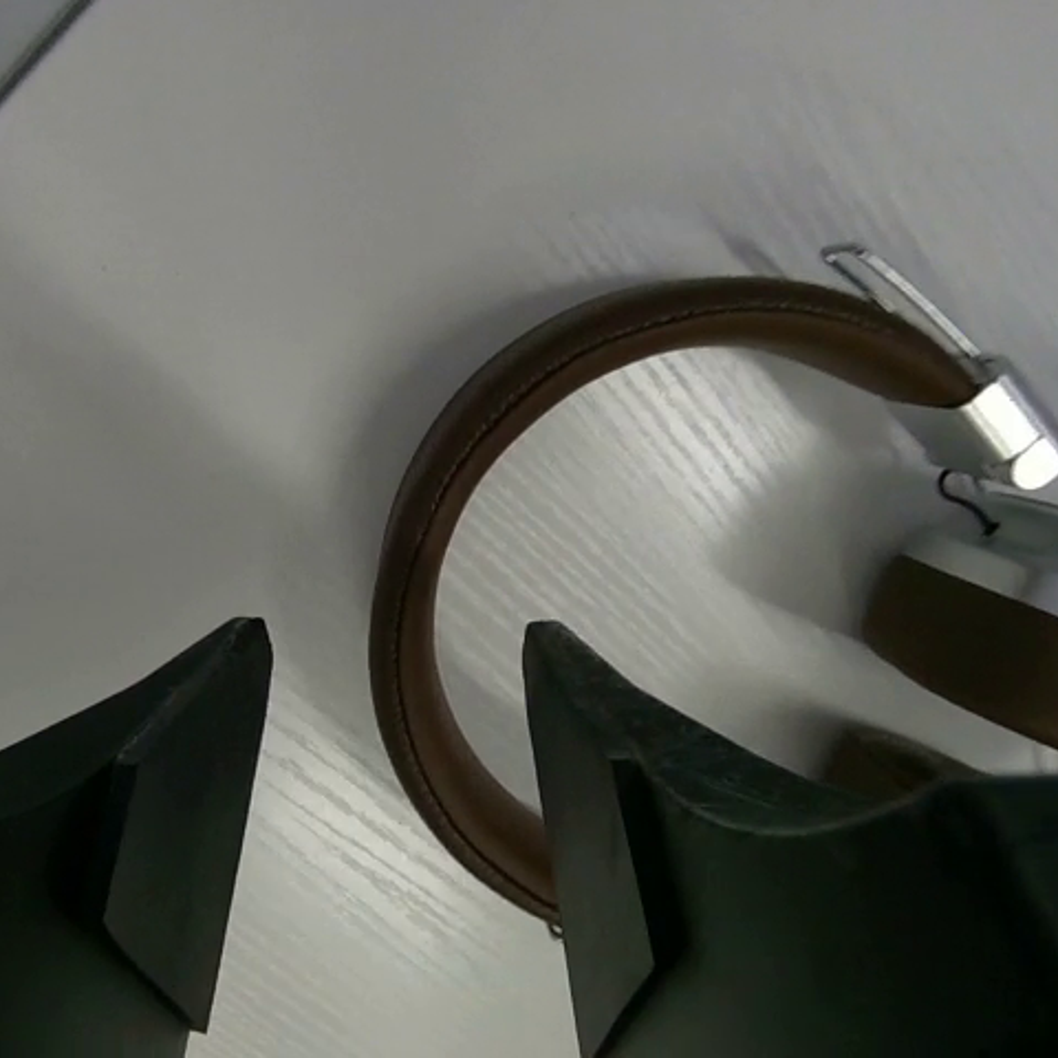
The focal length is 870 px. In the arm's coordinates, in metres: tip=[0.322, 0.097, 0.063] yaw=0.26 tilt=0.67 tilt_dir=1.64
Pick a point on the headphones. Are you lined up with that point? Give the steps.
Headphones: at (999, 616)
Spot straight below the gripper: (376, 590)
Offset right in the image ≈ 0.126 m
Offset up in the image ≈ -0.006 m
Image right, in the arm's axes = (cos(yaw), sin(yaw)) = (cos(0.26), sin(0.26)) = (0.966, 0.257)
Image up, in the arm's axes = (-sin(yaw), cos(yaw)) = (-0.257, 0.966)
Move = offset right * image right + offset up * image up = 0.126 * (0.966, 0.257) + (-0.006) * (-0.257, 0.966) = (0.123, 0.027) m
New position = tip + move = (0.322, 0.097) + (0.123, 0.027) = (0.445, 0.124) m
Length of the move = sqrt(0.123^2 + 0.027^2) = 0.126 m
Lined up (within 0.02 m)? 0.126 >= 0.02, so no
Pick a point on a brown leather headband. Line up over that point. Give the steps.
Brown leather headband: at (823, 329)
Spot straight below the gripper: (376, 590)
Offset right in the image ≈ 0.089 m
Offset up in the image ≈ 0.051 m
Image right, in the arm's axes = (cos(yaw), sin(yaw)) = (cos(0.26), sin(0.26)) = (0.966, 0.257)
Image up, in the arm's axes = (-sin(yaw), cos(yaw)) = (-0.257, 0.966)
Move = offset right * image right + offset up * image up = 0.089 * (0.966, 0.257) + 0.051 * (-0.257, 0.966) = (0.073, 0.072) m
New position = tip + move = (0.322, 0.097) + (0.073, 0.072) = (0.395, 0.169) m
Length of the move = sqrt(0.073^2 + 0.072^2) = 0.103 m
Lined up already (within 0.02 m)? 0.103 >= 0.02, so no
